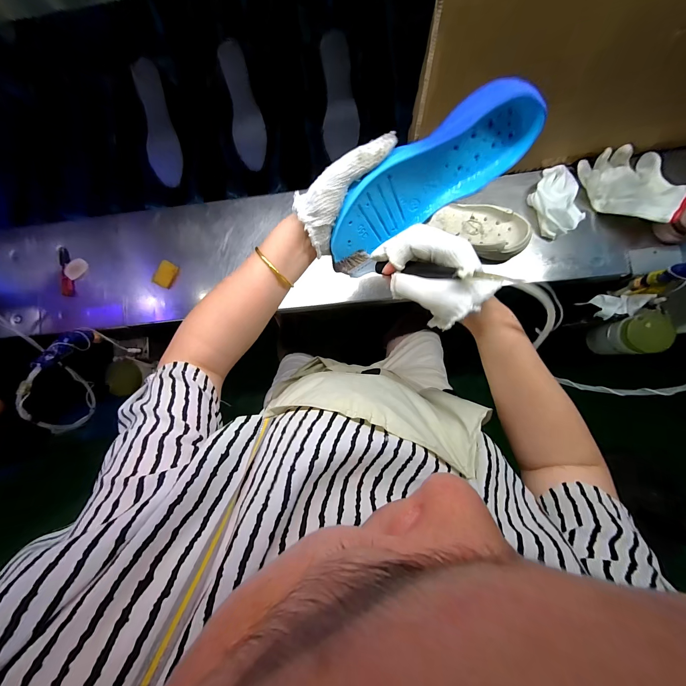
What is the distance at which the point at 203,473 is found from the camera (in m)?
0.196

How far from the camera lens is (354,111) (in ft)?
1.999

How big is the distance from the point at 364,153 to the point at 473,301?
17.7 centimetres

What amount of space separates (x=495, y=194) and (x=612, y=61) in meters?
0.212

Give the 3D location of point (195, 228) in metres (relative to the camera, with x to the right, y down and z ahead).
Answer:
(-0.306, -0.238, 0.610)

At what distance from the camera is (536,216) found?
0.550 meters

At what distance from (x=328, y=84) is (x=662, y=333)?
0.794 meters

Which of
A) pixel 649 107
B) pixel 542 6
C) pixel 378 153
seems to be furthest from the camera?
pixel 649 107

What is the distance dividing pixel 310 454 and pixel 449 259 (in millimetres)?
214

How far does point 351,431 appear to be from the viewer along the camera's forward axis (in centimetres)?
23.0

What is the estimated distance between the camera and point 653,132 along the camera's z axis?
486 millimetres

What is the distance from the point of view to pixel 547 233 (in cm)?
53.7

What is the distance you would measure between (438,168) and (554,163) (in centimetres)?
40.1

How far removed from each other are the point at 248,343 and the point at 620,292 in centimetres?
68.9

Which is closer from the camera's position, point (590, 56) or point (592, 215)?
point (590, 56)

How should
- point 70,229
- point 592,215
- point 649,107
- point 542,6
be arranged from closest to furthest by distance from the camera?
point 542,6 → point 649,107 → point 592,215 → point 70,229

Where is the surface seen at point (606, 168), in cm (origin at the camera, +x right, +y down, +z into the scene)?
(48.2, -32.0, 53.7)

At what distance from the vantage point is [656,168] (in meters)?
0.522

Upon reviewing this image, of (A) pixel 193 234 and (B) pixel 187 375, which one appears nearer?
(B) pixel 187 375

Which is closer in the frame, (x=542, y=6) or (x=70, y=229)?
(x=542, y=6)

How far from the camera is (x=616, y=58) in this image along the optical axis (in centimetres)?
37.1

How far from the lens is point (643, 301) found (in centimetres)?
54.9

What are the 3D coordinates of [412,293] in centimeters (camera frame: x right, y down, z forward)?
(7.1, -5.0, 29.9)
